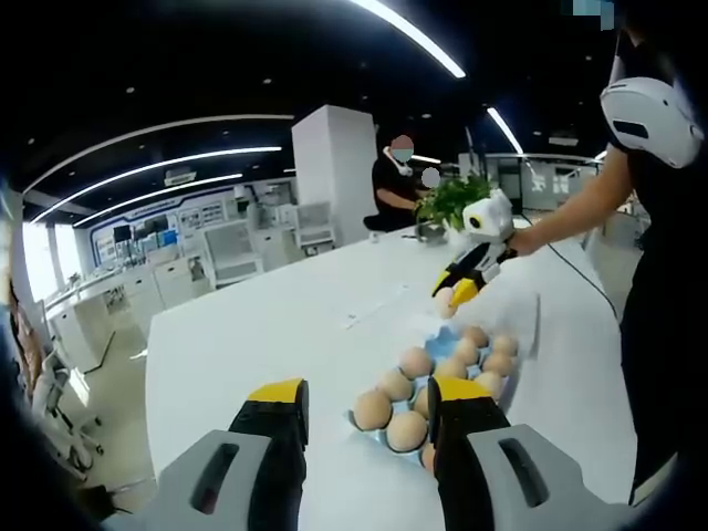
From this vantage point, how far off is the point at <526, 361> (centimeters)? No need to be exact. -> 29 centimeters.
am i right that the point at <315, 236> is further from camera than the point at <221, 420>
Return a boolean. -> True
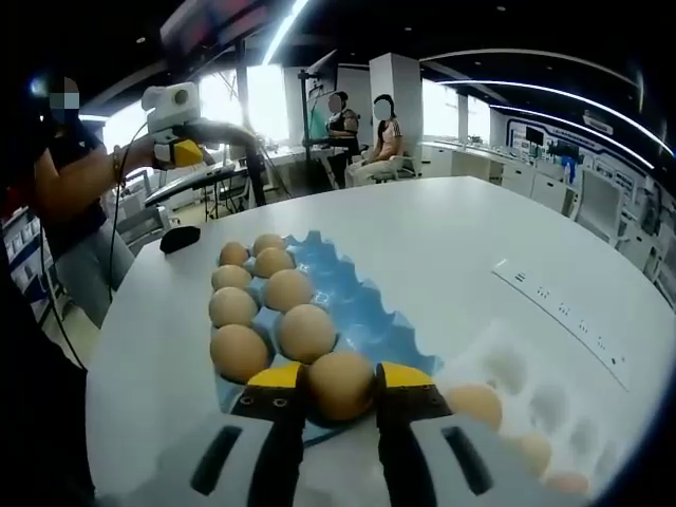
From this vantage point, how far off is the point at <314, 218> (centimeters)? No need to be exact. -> 42 centimeters.
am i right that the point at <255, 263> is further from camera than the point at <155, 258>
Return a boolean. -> False
